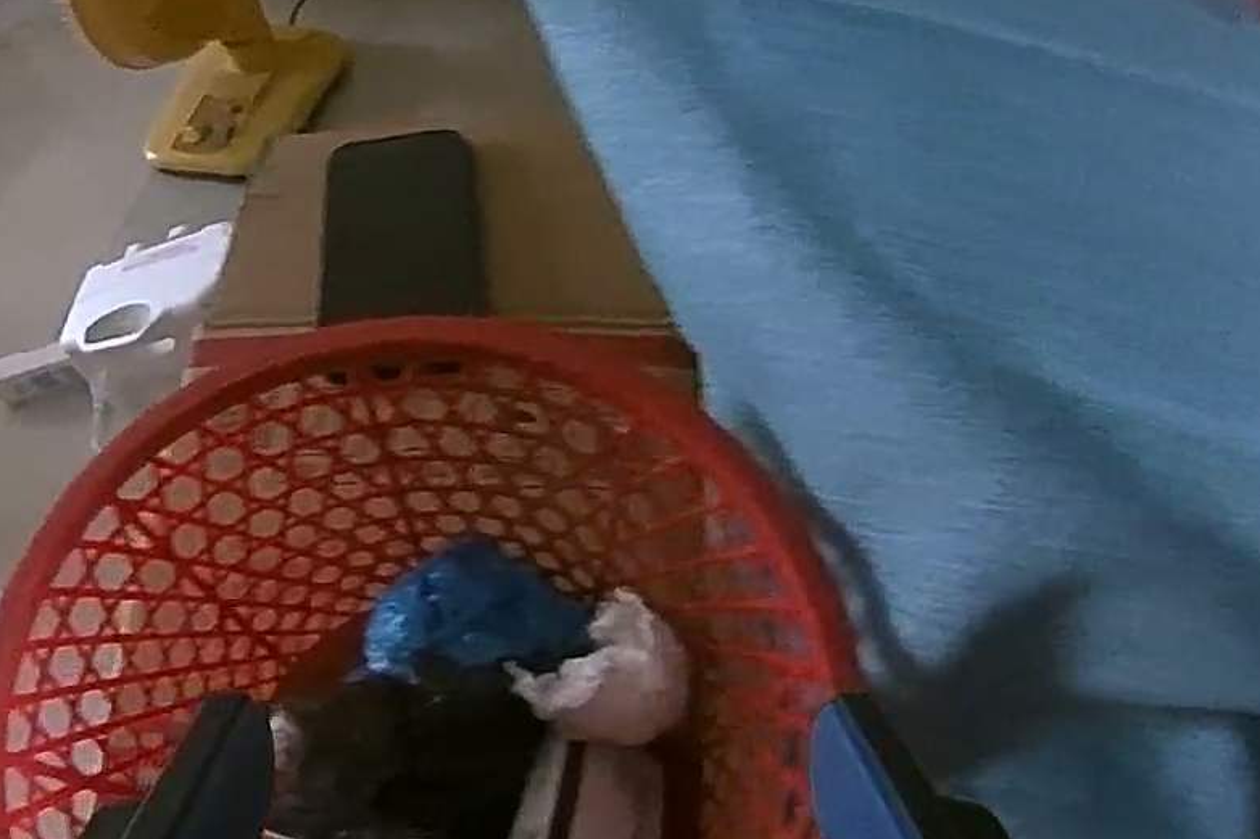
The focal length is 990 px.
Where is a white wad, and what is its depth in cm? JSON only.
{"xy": [617, 669], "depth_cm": 29.5}
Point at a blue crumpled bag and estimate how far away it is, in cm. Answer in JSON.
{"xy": [472, 612], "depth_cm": 31.1}
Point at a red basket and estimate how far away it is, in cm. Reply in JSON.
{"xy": [150, 508], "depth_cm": 28.6}
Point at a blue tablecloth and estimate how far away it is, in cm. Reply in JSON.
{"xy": [1020, 250], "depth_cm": 22.0}
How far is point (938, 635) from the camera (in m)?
0.222
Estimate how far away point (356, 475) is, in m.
0.324
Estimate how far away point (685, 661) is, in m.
0.304
